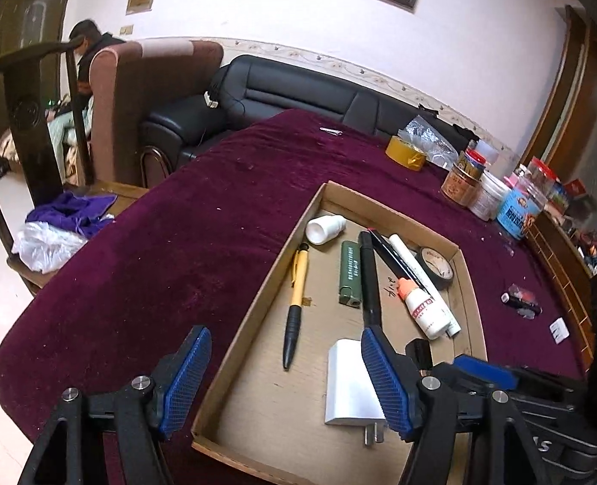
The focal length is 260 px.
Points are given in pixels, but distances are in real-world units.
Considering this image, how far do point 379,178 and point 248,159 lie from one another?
256 millimetres

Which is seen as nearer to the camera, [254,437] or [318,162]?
[254,437]

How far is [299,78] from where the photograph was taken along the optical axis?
4.456 feet

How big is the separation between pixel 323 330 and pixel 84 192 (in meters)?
0.837

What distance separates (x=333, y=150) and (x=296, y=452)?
51.2cm

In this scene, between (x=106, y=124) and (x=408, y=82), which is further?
(x=408, y=82)

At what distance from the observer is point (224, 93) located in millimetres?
1383

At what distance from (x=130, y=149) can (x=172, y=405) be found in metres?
1.396

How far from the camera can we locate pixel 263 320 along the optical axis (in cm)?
19.2

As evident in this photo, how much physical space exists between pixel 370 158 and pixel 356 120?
0.996 meters

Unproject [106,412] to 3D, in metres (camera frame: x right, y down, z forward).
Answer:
(-0.061, 0.053, 0.054)

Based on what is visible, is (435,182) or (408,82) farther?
(408,82)

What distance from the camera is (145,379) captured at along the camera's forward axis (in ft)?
0.220

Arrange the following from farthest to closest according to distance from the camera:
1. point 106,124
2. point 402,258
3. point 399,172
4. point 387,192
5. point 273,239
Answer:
point 106,124
point 399,172
point 387,192
point 402,258
point 273,239

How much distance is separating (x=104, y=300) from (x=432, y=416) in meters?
0.210

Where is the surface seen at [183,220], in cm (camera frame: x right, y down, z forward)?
(-11.4, -2.4, 24.4)

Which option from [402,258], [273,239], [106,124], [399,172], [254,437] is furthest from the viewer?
[106,124]

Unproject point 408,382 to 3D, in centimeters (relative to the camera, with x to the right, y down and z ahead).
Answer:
(3.8, 4.6, 7.3)

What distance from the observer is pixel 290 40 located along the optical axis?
1361 millimetres

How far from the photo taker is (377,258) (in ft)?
0.947

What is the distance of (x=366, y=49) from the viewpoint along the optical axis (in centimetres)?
132.2

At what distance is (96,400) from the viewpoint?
0.187 feet

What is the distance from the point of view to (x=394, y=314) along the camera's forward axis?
23.2 centimetres
